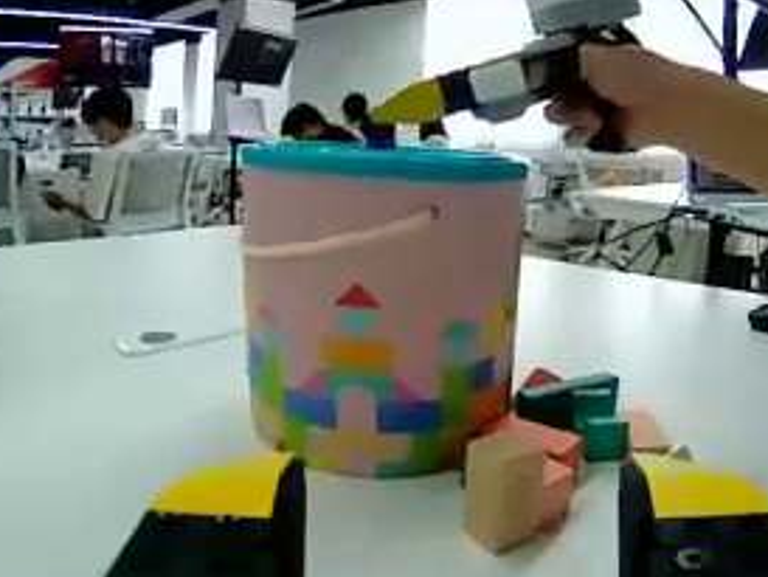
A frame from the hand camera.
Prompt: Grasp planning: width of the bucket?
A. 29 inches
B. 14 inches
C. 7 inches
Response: C

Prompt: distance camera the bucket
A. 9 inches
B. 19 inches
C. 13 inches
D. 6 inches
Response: C

